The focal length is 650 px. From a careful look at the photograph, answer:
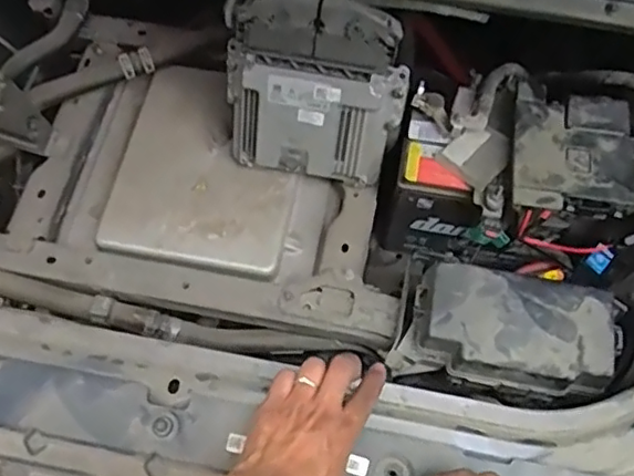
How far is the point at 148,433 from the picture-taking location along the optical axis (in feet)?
1.891

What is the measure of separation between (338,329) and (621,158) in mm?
351

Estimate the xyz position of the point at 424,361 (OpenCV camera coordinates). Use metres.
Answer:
(0.114, 0.131, 0.688)

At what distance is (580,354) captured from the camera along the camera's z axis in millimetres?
640

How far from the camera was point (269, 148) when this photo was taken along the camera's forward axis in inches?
29.38

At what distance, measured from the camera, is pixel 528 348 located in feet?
2.102

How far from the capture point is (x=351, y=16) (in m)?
0.644

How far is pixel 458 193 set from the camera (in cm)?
71.9

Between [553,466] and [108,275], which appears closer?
[553,466]

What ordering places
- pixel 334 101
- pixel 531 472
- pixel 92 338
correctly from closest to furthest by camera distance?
pixel 531 472
pixel 92 338
pixel 334 101

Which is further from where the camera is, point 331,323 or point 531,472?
point 331,323

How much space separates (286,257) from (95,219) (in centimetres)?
23.9

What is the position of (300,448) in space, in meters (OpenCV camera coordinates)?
(-0.013, 0.168, 0.512)

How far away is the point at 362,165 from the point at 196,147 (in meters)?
0.214

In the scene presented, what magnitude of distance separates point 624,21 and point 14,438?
69.3 cm

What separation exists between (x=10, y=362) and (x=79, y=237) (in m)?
0.205

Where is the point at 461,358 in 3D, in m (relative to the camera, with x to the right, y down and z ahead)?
(0.145, 0.120, 0.646)

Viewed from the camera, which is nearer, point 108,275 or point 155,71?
point 108,275

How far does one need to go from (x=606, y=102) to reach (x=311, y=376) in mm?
445

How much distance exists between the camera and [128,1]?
91.5cm

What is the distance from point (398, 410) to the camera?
1.927 feet

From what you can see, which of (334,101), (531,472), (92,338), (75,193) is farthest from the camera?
(75,193)

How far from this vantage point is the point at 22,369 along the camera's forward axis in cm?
59.7
